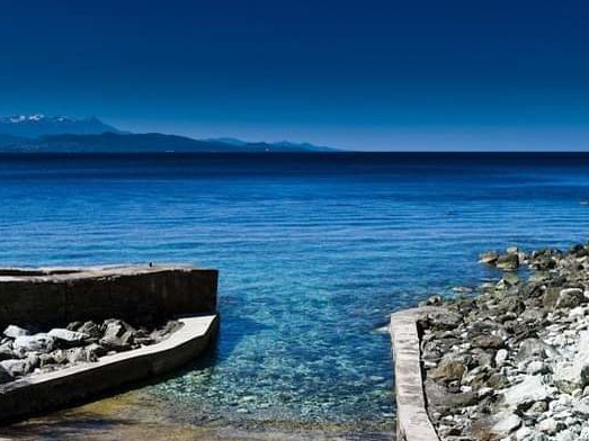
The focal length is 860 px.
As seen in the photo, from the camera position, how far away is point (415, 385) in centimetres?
1435

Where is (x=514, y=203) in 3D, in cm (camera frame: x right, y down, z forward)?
(1827, -144, 7170)

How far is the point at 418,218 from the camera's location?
177ft

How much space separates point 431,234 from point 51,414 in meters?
32.7

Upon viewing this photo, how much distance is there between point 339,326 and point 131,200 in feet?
157

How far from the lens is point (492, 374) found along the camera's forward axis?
15373 mm

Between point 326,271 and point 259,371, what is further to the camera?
point 326,271

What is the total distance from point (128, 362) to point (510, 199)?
64322 millimetres

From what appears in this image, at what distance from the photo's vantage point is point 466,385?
50.0 ft

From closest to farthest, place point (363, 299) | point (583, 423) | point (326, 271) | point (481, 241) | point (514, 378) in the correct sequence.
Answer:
point (583, 423) < point (514, 378) < point (363, 299) < point (326, 271) < point (481, 241)

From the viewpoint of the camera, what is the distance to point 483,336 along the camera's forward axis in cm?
1852

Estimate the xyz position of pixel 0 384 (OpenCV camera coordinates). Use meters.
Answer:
(-4.73, 2.64, 13.66)

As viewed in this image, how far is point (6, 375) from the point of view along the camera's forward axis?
45.9 feet

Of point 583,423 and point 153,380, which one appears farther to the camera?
point 153,380

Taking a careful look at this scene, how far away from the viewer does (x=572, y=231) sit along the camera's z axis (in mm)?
48746

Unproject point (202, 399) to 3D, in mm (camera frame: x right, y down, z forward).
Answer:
(-1649, 3205, 15197)

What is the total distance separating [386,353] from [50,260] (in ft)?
61.2

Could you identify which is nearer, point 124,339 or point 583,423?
point 583,423

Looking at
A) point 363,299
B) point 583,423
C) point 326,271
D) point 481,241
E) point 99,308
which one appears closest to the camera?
point 583,423

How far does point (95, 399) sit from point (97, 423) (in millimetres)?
1363

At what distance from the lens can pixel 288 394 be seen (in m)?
15.8

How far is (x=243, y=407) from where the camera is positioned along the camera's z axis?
48.7 ft

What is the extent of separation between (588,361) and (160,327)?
9382 millimetres
